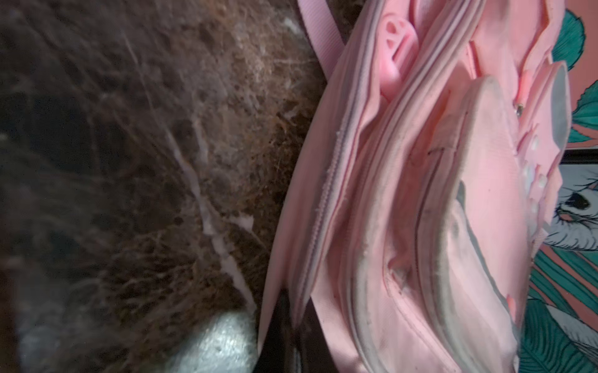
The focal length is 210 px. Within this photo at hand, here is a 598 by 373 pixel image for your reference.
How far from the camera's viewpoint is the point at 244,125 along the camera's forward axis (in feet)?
0.311

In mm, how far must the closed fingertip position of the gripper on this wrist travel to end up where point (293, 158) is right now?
63

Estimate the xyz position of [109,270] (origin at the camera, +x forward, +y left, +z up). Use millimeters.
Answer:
(71, 62, -29)

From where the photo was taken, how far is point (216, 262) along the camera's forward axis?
3.57 inches

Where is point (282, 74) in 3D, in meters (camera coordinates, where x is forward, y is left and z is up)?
(0.104, 0.005, 0.049)

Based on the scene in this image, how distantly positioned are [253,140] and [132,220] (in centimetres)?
5.5

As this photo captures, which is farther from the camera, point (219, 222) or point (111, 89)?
point (219, 222)

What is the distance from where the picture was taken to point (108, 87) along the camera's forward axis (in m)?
0.069

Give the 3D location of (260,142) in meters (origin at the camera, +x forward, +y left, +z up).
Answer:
(0.099, 0.016, 0.016)

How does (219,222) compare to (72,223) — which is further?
(219,222)

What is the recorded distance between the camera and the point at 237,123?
9.3cm

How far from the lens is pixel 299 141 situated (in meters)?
0.111

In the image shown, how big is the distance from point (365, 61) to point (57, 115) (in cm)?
10.0

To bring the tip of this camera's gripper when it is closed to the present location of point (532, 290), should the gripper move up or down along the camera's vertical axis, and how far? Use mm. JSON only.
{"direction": "down", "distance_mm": 226}

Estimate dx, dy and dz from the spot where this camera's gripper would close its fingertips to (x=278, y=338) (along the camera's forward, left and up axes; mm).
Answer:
(-29, 4, 5)

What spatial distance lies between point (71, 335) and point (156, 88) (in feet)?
0.266

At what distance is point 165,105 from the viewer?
0.078 m

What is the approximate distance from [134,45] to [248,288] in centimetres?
10.1

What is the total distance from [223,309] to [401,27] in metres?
0.138

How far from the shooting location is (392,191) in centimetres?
7.9

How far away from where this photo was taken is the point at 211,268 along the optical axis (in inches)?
3.53

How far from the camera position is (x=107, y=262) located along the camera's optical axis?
0.071 meters

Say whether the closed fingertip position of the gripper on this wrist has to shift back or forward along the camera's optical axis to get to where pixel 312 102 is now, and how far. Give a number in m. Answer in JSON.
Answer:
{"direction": "forward", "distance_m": 0.021}

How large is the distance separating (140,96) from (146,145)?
16 millimetres
